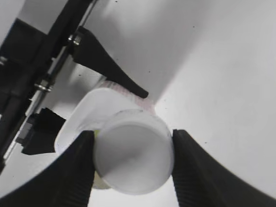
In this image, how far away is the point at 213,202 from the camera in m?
0.066

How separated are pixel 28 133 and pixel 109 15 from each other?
12.5 cm

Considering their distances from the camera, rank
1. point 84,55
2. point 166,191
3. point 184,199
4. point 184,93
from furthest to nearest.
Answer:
point 166,191 > point 184,93 > point 84,55 > point 184,199

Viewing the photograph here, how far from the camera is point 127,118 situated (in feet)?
0.363

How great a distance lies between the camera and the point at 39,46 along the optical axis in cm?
15.3

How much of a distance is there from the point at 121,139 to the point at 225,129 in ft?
0.540

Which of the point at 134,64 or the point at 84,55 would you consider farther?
the point at 134,64

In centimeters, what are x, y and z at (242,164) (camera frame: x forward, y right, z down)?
(25.4, 11.1, 6.5)

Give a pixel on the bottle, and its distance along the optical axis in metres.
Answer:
(80,121), 0.141 metres

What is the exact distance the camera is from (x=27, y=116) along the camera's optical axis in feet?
0.598

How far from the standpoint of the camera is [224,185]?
0.073 metres

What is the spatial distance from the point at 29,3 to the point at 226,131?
0.230 m

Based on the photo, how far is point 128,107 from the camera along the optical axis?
0.485 feet

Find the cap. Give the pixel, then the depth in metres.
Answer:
(134, 157), 0.113 metres

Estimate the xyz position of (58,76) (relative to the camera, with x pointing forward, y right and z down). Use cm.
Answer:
(23.8, -8.1, -2.7)

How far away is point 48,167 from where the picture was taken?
8.4 cm

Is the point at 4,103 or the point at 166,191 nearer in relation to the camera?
the point at 4,103

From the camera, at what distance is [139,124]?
109mm

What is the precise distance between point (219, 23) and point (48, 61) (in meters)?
0.153
